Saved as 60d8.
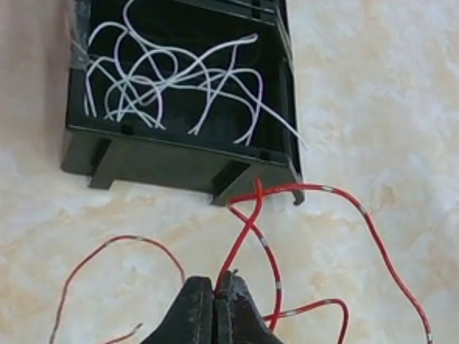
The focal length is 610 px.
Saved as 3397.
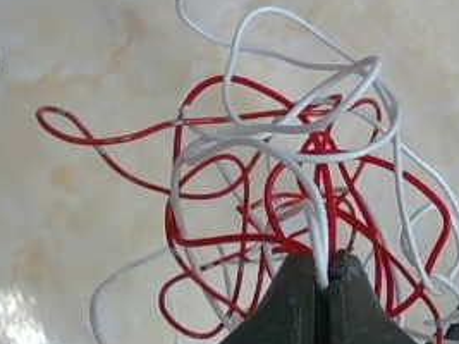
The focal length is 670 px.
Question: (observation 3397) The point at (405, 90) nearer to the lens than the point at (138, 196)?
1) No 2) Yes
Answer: 1)

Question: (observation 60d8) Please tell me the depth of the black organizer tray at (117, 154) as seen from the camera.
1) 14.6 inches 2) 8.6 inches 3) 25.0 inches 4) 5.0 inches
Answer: 1)

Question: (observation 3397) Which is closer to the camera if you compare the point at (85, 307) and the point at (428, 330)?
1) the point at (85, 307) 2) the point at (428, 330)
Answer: 1)

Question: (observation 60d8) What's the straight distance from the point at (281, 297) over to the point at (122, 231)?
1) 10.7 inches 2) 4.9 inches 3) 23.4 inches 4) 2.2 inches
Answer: 2)

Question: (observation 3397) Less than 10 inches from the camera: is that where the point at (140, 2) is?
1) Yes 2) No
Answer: 2)

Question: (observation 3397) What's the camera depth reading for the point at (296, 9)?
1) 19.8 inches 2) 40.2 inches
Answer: 1)

